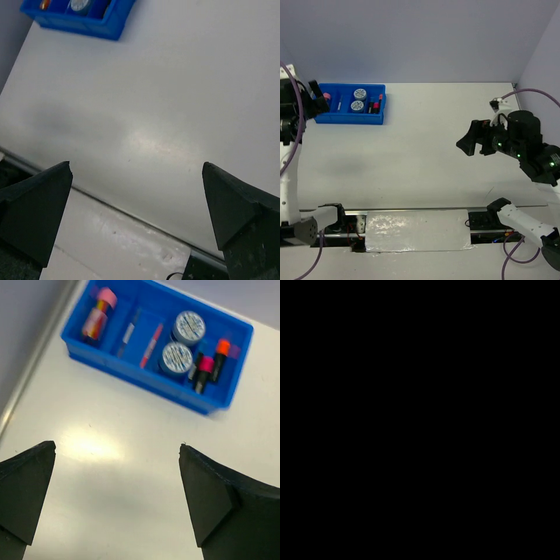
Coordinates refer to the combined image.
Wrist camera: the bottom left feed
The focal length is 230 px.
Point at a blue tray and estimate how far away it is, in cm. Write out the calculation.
Pixel: (130, 373)
Edges: (76, 304), (240, 374)
Size in pixels = √((240 − 76)² + (374 − 304)²) = 178 px
Physical size ≈ 34.8 cm
Distance from the camera = focal length × physical size ÷ size in pixels = 230 × 34.8 ÷ 178 = 45.0 cm
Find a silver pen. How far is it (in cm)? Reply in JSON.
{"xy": [128, 332], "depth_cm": 51.8}
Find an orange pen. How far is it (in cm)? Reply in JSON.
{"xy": [151, 345], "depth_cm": 51.6}
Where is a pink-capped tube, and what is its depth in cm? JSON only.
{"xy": [97, 316], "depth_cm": 47.7}
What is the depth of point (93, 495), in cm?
45.9
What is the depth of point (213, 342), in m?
0.54
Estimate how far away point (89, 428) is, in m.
0.48
